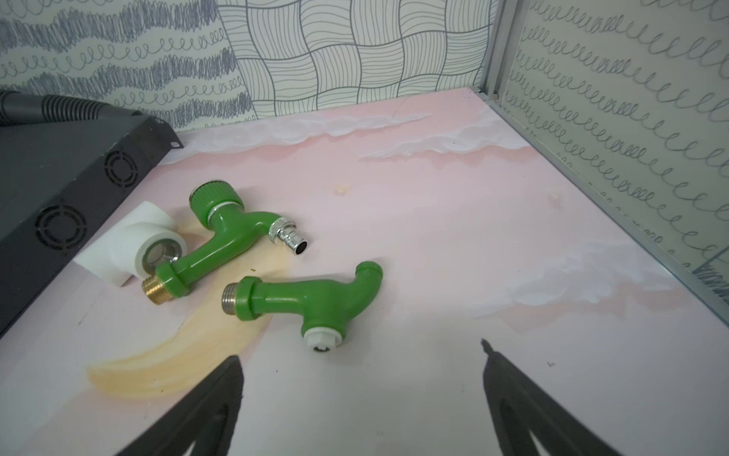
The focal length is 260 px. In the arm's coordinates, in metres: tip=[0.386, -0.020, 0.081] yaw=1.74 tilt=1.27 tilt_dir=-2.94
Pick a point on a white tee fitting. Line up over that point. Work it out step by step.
White tee fitting: pixel (142, 243)
Going straight down, the gripper lands at: (371, 414)
Error right in the image ~ -0.162 m
Error up in the image ~ 0.089 m
Image right, in the arm's axes = (cos(yaw), sin(yaw)) = (cos(1.74), sin(1.74)) = (-0.168, 0.986)
Image up, in the arm's axes = (-sin(yaw), cos(yaw)) = (-0.986, -0.168)
Move = error right * image right + error up * image up = -0.162 * (-0.168, 0.986) + 0.089 * (-0.986, -0.168) = (-0.061, -0.175) m
New position = tip + move = (0.386, -0.020) + (-0.061, -0.175) = (0.325, -0.195) m
Length of the move = sqrt((-0.061)**2 + (-0.175)**2) = 0.185 m
Lined up before the move (within 0.02 m)? 0.185 >= 0.02, so no
